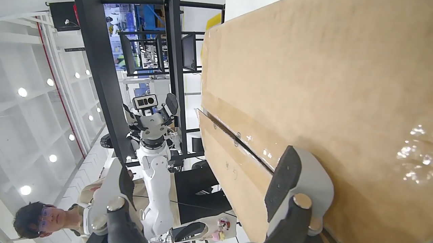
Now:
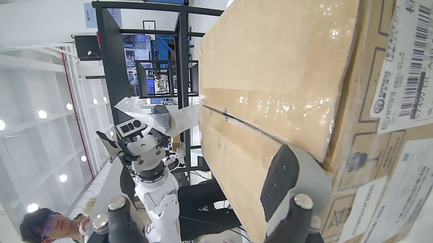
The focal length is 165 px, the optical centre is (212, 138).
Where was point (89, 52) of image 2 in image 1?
[66, 21]
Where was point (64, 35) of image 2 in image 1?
[37, 3]
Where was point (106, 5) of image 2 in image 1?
out of view
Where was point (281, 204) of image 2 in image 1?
on the gripper
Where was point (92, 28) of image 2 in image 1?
out of view
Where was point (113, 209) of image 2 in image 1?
on the gripper
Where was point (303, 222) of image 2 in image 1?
on the gripper
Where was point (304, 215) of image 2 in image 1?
on the gripper
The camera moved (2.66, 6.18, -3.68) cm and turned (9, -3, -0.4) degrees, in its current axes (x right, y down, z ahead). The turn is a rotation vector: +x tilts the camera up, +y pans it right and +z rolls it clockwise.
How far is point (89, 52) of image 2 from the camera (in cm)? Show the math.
In image 1: (66, 21)
Lens distortion: too large to triangulate
Estimated depth ≈ 307.0 cm
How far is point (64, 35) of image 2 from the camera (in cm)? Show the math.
In image 1: (37, 3)
Lens distortion: too large to triangulate
Estimated depth ≈ 286.9 cm
